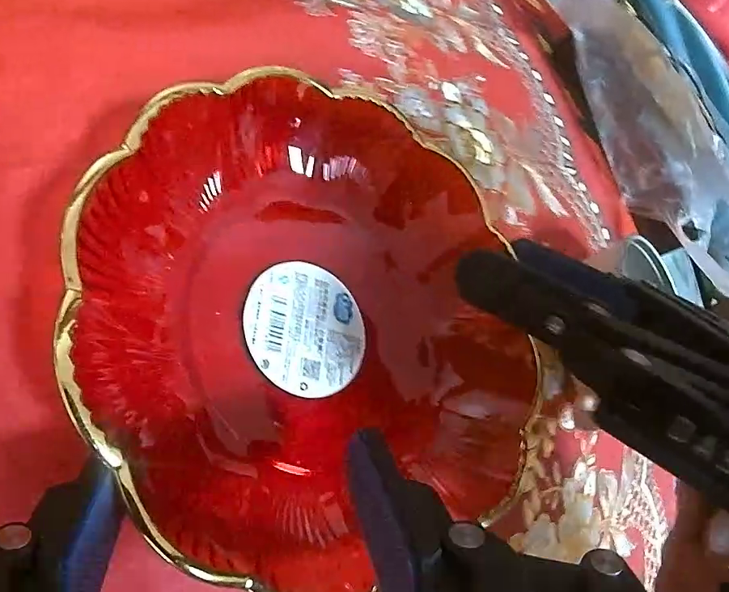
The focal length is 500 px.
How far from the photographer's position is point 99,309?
0.106 meters

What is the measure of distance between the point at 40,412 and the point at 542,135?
1.068 feet

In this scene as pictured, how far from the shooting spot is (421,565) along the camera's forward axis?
0.074 metres

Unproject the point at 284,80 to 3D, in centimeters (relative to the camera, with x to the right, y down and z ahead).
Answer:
(-2.2, -6.8, 14.6)

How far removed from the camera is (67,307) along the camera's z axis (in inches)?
3.66

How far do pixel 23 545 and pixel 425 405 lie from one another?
0.130m

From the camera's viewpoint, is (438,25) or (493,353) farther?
(438,25)

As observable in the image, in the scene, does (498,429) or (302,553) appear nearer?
(302,553)

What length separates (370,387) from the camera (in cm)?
16.2

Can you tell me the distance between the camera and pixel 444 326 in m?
0.175

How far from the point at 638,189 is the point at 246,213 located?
1.134ft

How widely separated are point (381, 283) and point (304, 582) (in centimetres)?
10.2

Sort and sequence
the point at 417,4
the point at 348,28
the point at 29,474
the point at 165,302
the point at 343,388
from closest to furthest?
the point at 29,474 < the point at 165,302 < the point at 343,388 < the point at 348,28 < the point at 417,4

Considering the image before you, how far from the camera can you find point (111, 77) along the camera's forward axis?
0.145 meters

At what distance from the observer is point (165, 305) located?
12.9cm

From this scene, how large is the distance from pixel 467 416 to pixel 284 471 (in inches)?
2.57

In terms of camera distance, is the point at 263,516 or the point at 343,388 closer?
the point at 263,516

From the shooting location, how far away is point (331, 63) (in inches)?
8.33

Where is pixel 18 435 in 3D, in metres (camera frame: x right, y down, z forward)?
(-0.086, 0.036, 0.100)

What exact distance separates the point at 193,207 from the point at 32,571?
108 mm

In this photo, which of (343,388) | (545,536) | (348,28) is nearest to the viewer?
(343,388)

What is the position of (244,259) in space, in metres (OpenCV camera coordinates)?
(-0.037, -0.011, 0.150)

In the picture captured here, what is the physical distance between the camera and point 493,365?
0.551 feet
